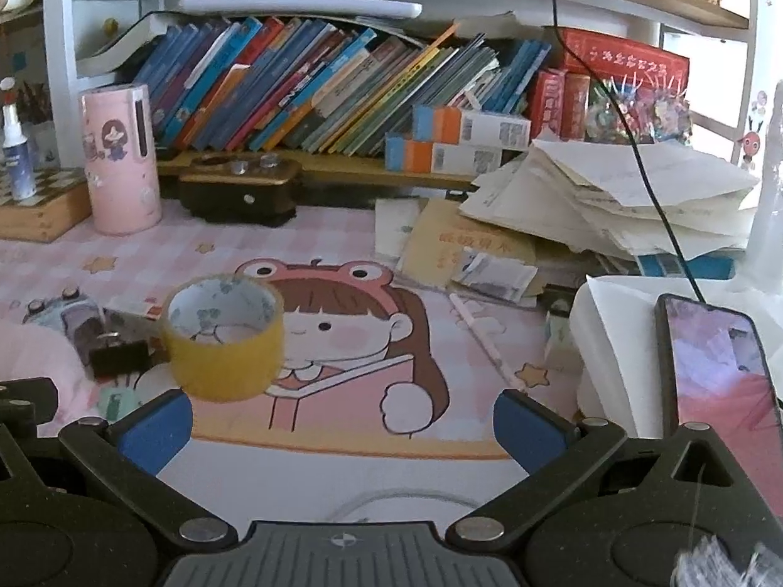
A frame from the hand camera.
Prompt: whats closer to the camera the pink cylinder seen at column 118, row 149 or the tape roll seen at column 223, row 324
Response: The tape roll

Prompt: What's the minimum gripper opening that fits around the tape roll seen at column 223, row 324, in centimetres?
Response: Around 7.5 cm

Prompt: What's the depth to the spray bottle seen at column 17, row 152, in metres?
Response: Around 0.444 m

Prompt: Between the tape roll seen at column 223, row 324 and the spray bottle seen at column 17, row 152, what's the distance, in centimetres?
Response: Around 35.9 cm

